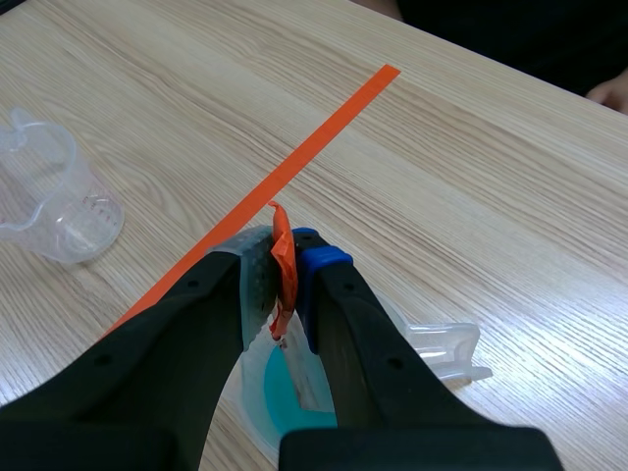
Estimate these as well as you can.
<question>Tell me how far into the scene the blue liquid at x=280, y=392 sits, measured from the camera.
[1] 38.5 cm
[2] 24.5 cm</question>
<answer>[2] 24.5 cm</answer>
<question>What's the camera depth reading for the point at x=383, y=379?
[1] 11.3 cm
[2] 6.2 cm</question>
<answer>[2] 6.2 cm</answer>
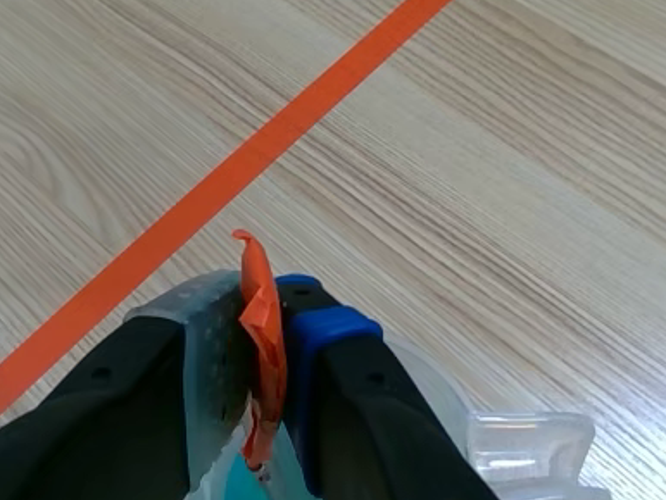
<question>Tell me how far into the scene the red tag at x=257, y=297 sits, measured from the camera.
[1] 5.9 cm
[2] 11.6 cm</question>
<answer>[2] 11.6 cm</answer>
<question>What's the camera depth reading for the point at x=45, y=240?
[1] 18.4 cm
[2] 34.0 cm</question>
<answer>[2] 34.0 cm</answer>
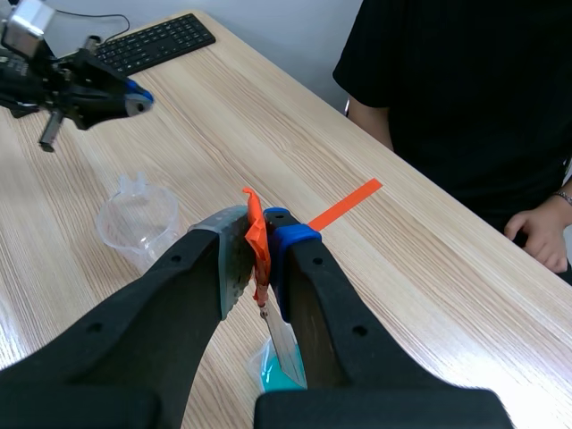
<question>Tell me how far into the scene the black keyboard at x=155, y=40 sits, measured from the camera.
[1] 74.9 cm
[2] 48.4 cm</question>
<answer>[1] 74.9 cm</answer>
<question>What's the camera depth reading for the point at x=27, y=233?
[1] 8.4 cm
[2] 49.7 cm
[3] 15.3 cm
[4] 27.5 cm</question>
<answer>[2] 49.7 cm</answer>
